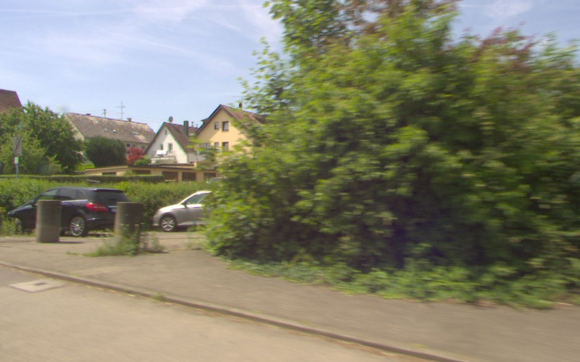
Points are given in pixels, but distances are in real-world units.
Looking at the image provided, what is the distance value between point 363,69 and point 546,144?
8.47 feet

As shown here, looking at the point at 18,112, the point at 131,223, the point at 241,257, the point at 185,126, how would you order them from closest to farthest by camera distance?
1. the point at 241,257
2. the point at 131,223
3. the point at 18,112
4. the point at 185,126

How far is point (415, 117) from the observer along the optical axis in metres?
5.93

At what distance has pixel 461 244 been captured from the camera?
5322 mm

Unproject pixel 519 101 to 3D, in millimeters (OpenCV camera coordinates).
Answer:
(2881, -959, 5248)

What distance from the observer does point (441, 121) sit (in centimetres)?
553

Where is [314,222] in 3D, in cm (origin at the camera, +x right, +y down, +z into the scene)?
(35, 54, 592)

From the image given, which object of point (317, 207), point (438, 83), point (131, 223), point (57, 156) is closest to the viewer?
point (438, 83)

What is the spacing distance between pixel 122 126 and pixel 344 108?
8256 cm

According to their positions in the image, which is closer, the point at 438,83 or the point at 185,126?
the point at 438,83

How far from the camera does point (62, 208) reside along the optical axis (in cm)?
1135

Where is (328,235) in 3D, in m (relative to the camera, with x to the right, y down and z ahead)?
(0.59, 0.78, 6.52)

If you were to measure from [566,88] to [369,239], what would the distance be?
136 inches

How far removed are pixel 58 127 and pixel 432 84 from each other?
41.4m

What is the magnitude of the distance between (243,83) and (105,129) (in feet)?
248

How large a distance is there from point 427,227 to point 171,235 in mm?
11233

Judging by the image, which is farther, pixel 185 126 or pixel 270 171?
pixel 185 126

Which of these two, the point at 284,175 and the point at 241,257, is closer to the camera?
the point at 284,175

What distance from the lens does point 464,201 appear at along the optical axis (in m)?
5.02

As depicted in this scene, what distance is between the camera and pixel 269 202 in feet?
24.6

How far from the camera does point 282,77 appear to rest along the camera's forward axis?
968 centimetres

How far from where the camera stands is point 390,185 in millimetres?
5450

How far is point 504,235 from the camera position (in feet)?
17.0
